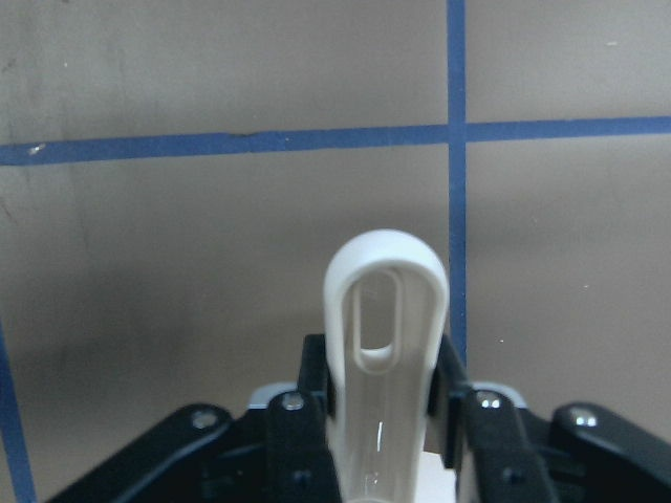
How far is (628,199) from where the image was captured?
0.27 m

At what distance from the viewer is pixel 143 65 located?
0.22 meters

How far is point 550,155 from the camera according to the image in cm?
25.8

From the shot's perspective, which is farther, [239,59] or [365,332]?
[365,332]

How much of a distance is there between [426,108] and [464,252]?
77 mm

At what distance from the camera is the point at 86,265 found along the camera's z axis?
227 millimetres

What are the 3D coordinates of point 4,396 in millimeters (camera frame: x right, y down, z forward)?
(-160, 70, 230)

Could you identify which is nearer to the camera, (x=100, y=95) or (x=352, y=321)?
(x=352, y=321)

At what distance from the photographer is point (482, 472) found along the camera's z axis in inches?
3.26

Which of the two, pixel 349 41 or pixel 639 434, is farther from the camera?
pixel 349 41

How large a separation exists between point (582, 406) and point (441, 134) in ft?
0.55

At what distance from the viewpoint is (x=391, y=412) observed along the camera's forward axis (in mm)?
158

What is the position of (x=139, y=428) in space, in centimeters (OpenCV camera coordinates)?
(-10.0, 8.9, 24.3)

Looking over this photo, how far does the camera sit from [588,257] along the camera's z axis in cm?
27.1

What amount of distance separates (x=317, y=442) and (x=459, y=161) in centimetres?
19.0

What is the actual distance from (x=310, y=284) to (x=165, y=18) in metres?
0.14

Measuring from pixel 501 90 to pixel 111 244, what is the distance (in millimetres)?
207

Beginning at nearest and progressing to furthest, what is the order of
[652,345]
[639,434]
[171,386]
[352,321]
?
[639,434], [352,321], [171,386], [652,345]

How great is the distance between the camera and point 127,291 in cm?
23.2

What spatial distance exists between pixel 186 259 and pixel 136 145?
0.06 metres

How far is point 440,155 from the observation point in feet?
0.81

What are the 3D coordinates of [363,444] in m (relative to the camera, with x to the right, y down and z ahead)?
(0.008, 0.066, 0.164)

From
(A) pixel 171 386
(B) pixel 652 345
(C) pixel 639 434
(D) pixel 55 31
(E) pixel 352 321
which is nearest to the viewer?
(C) pixel 639 434
